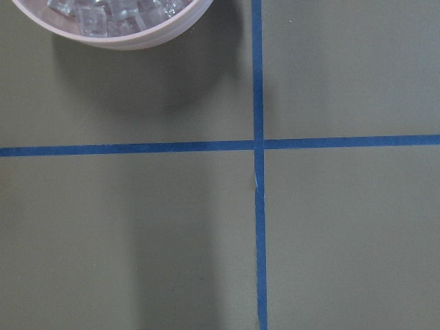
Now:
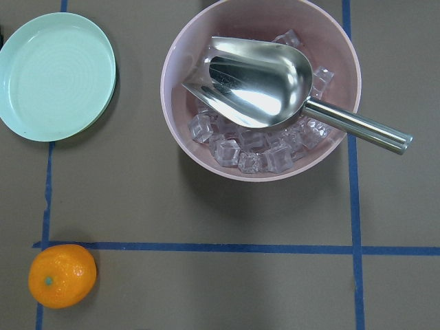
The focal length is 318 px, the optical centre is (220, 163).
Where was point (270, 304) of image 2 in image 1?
[163, 209]
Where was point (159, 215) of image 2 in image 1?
[33, 114]
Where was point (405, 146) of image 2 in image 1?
out of view
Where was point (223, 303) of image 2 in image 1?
[111, 210]
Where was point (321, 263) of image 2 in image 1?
[219, 161]
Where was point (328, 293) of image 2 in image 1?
[227, 194]
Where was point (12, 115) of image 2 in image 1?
out of view
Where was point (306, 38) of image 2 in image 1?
out of view
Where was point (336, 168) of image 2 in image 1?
[238, 50]
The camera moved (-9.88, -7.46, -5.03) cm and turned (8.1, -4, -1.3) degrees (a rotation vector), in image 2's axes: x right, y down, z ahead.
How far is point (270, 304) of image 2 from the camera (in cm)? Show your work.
Match in image 1: (163, 209)
Lens distortion: small
Corrected for the turn = (163, 209) rotated by (-8.1, 4, 1.3) degrees = (183, 254)
Shift in x = 183 - 270 = -87 px
Pixels from centre = 183 - 220 = -37 px
Depth = (focal length * move right - pixels from centre * move ahead) / shift = (318 * (-9.88) - (-37) * (-5.03)) / (-87) = (-3141.84 - 186.11) / (-87) = -3327.95 / (-87) = 38.3 cm
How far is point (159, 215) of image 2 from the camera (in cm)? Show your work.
Match in image 1: (33, 114)
Lens distortion: small
Corrected for the turn = (33, 114) rotated by (-8.1, 4, 1.3) degrees = (64, 157)
Shift in x = 64 - 159 = -95 px
Pixels from centre = 64 - 220 = -156 px
Depth = (focal length * move right - pixels from centre * move ahead) / shift = (318 * (-9.88) - (-156) * (-5.03)) / (-95) = (-3141.84 - 784.68) / (-95) = -3926.52 / (-95) = 41.3 cm
